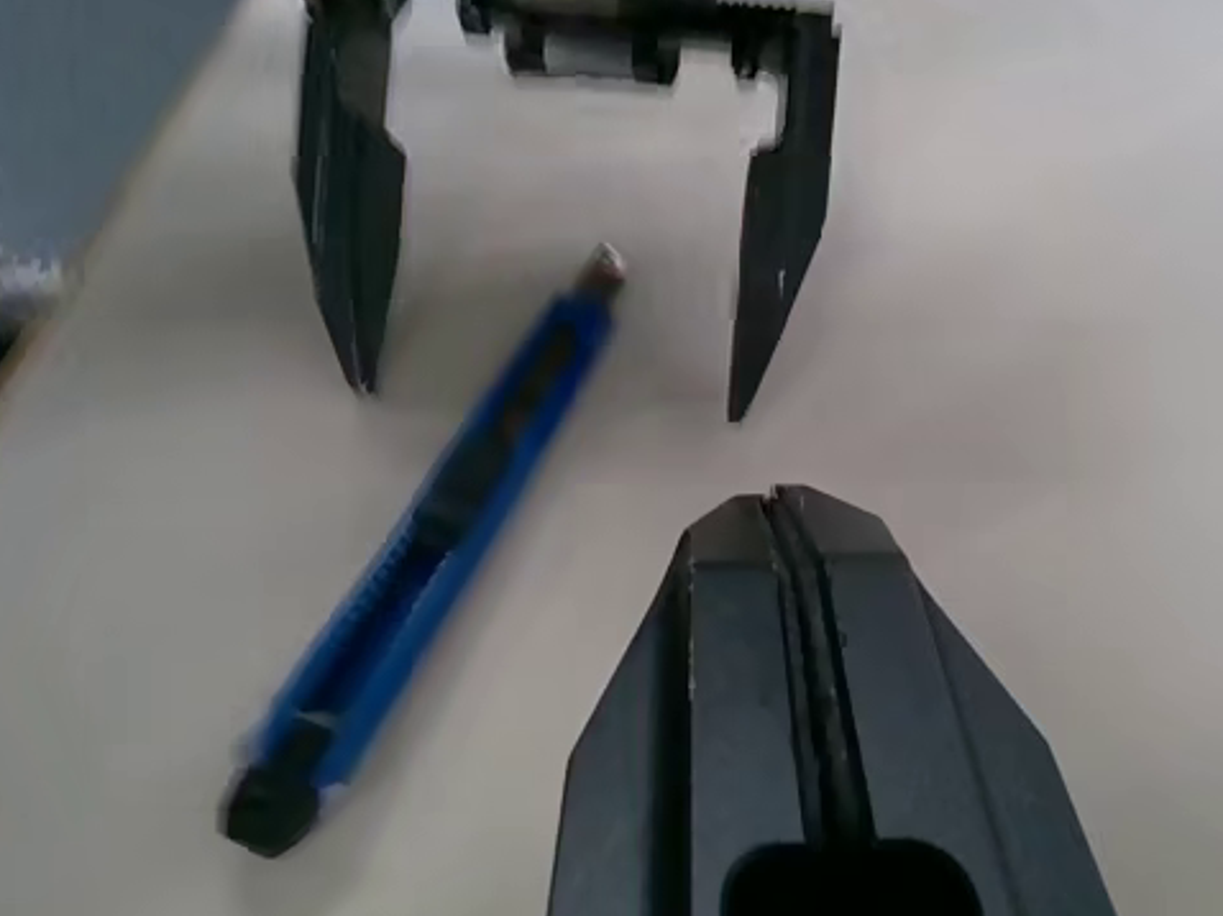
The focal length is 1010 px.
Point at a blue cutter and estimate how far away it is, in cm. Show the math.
Pixel: (356, 671)
Endpoints: (398, 530), (473, 575)
Span in pixels = √((473 − 398)² + (575 − 530)²) = 87 px
True span ≈ 1.4 cm
Distance = focal length × true span ÷ span in pixels = 1010 × 1.4 ÷ 87 = 16.3 cm
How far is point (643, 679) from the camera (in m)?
0.069
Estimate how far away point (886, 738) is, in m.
0.063
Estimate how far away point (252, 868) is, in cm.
14.0
